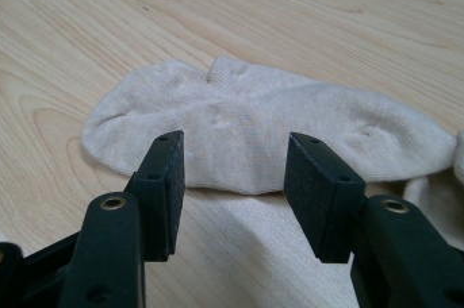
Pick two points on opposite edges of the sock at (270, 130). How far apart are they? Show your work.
Physical size ~ 17.6 cm
Edges: (96, 106), (451, 156)
Size in pixels = sqrt((451 - 96)**2 + (156 - 106)**2) = 359 px
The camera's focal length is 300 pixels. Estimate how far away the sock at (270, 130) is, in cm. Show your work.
Distance = focal length * physical size / size in pixels = 300 * 17.6 / 359 = 14.7 cm
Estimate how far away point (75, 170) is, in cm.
14.0
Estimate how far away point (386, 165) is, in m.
0.142
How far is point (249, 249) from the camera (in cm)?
12.2
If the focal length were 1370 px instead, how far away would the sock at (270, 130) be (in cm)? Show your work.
Distance = focal length * physical size / size in pixels = 1370 * 17.6 / 359 = 67.2 cm
